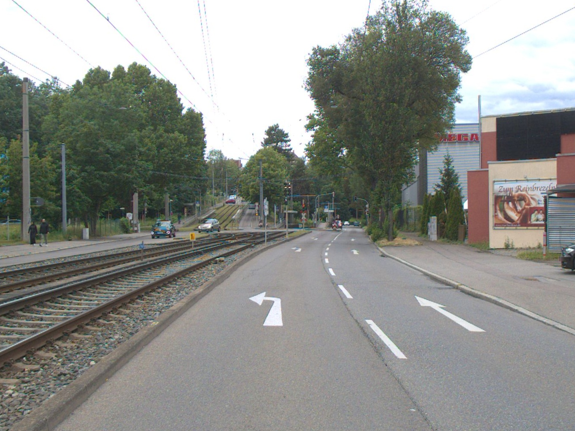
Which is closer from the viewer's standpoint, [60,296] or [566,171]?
[60,296]

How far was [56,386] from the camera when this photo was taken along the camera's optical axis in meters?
5.97

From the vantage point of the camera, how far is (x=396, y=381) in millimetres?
6652

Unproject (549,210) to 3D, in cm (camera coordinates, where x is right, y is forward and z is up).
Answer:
(1009, 2682, 18)

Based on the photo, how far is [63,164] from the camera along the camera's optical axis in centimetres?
5958

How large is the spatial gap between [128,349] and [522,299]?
29.2ft

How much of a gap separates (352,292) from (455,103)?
117 ft

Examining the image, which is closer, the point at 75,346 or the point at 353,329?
the point at 75,346

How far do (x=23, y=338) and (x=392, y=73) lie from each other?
119 feet

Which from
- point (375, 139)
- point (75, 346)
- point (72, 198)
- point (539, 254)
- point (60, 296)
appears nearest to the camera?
point (75, 346)

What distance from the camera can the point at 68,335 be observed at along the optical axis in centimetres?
917

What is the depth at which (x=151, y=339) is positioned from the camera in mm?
8510

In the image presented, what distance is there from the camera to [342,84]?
48083 mm

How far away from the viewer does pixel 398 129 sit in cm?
4175

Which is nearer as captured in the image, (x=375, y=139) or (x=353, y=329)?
(x=353, y=329)

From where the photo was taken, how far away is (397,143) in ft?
139

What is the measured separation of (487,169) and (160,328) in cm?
3107

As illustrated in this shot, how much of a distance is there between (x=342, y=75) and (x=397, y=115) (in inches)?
263

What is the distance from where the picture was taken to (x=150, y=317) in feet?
34.5

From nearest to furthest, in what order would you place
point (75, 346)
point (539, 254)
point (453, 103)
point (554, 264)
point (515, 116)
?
point (75, 346), point (554, 264), point (539, 254), point (515, 116), point (453, 103)

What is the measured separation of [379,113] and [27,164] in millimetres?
25155

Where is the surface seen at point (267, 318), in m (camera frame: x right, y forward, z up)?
(-0.30, 10.66, -1.52)

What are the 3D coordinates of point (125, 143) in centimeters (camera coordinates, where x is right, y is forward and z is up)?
(-1521, 6487, 640)
